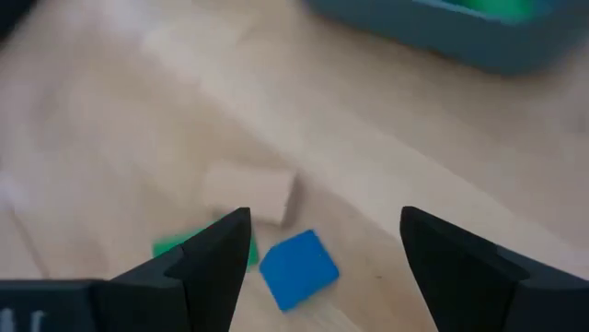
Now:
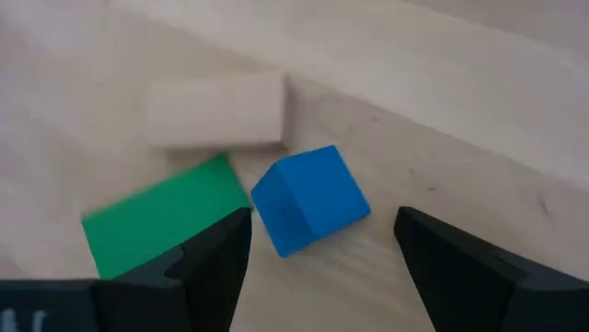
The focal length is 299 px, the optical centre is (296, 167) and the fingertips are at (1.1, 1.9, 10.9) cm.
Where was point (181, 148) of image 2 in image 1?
[222, 210]
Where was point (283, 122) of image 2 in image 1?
[287, 207]
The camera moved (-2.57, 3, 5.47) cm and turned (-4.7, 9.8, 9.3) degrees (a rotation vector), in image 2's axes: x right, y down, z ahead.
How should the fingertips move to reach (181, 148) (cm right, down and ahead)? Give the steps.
Match in image 1: (222, 210)
Lens distortion: small
Without the rotation = (222, 210) rotated by (4.7, -9.8, -9.3) degrees = (173, 203)
Disparity in y = 203 − 148 = 55 px
Pixels from centre = 203 − 167 = 36 px
Depth = (focal length × move down − pixels from centre × move ahead) / disparity = (299 × 3 − 36 × 5.47) / 55 = (897 − 196.92) / 55 = 700.08 / 55 = 12.7 cm
Right of the camera = (x − centre x) × depth / focal length = (181 − 296) × 12.7 / 299 = -4.9 cm
Down from the camera = (y − centre y) × depth / focal length = (148 − 167) × 12.7 / 299 = -0.8 cm
From the fingertips = (right, down, depth) − fingertips = (-4.9, -0.8, 12.7) − (1.1, 1.9, 10.9) = (-6.0, -2.7, 1.8) cm
Between the fingers? no
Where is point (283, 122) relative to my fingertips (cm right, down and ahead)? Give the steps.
Match in image 1: (287, 207)
Lens distortion: small
Without the rotation = (287, 207) rotated by (4.7, -9.8, -9.3) degrees = (240, 188)
Disparity in y = 188 − 122 = 66 px
Pixels from centre = 188 − 167 = 21 px
Depth = (focal length × move down − pixels from centre × move ahead) / disparity = (299 × 3 − 21 × 5.47) / 66 = (897 − 114.87) / 66 = 782.13 / 66 = 11.9 cm
Right of the camera = (x − centre x) × depth / focal length = (283 − 296) × 11.9 / 299 = -0.5 cm
Down from the camera = (y − centre y) × depth / focal length = (122 − 167) × 11.9 / 299 = -1.8 cm
From the fingertips = (right, down, depth) − fingertips = (-0.5, -1.8, 11.9) − (1.1, 1.9, 10.9) = (-1.6, -3.7, 1.0) cm
Between the fingers? no
